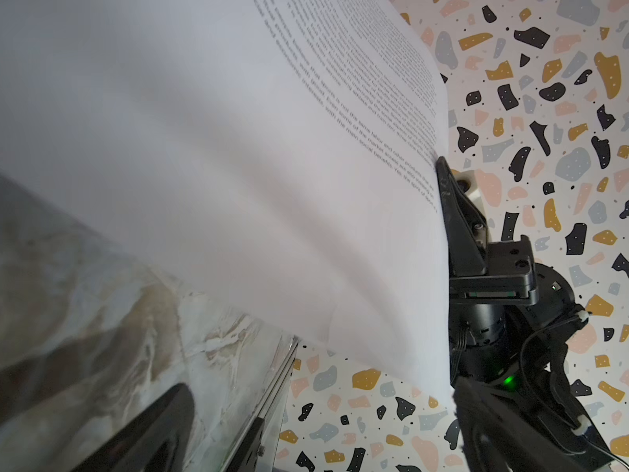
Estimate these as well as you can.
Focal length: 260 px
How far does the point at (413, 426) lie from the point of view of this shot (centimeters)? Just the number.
50.3
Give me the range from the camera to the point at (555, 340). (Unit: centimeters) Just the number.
23.3
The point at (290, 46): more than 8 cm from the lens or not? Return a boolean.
true
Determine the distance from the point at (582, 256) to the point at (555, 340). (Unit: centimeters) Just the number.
37.4
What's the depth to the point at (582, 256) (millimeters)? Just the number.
475
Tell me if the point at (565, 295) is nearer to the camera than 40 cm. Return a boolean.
true
